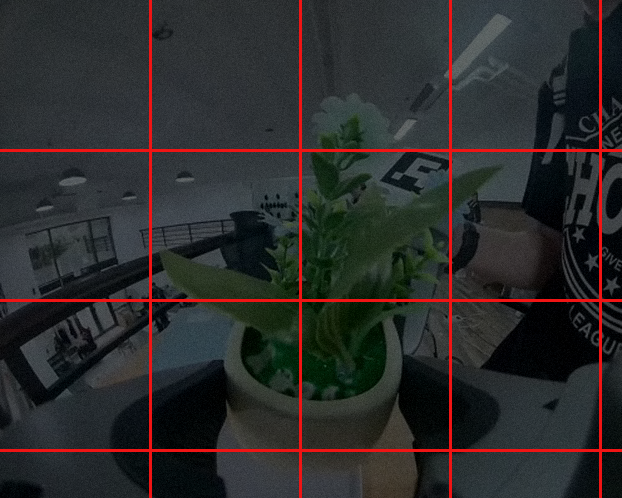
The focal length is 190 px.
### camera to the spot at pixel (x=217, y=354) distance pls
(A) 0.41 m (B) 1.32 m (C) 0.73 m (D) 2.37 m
(A) 0.41 m

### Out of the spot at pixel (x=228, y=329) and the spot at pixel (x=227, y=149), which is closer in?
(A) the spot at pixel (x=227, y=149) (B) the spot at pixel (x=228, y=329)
(B) the spot at pixel (x=228, y=329)

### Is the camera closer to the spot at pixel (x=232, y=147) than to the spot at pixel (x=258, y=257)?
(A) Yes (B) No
(B) No

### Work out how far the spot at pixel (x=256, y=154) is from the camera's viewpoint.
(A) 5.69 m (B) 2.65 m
(A) 5.69 m

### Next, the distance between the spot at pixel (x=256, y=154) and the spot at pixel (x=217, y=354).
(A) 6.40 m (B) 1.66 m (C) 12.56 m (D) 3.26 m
(A) 6.40 m

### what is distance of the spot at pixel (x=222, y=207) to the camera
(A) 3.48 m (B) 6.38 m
(B) 6.38 m

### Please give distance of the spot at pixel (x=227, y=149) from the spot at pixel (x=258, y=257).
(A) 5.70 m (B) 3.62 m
(A) 5.70 m

